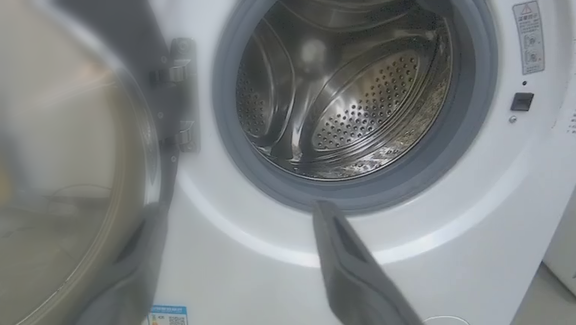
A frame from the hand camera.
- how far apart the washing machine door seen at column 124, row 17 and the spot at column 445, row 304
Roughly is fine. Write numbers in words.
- Fifty-eight centimetres
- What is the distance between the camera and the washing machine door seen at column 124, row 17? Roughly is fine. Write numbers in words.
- Thirty-two centimetres
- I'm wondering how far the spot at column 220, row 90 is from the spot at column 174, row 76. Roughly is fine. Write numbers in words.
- Six centimetres
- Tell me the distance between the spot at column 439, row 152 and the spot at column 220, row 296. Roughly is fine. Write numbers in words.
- Thirty-eight centimetres
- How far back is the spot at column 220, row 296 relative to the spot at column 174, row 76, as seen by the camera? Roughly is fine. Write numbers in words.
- Fifteen centimetres
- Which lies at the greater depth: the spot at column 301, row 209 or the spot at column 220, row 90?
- The spot at column 301, row 209
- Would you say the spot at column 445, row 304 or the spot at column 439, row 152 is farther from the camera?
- The spot at column 445, row 304
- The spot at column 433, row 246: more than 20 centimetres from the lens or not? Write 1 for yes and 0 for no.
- 1
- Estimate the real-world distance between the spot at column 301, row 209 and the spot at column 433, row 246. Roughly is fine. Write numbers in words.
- Nineteen centimetres
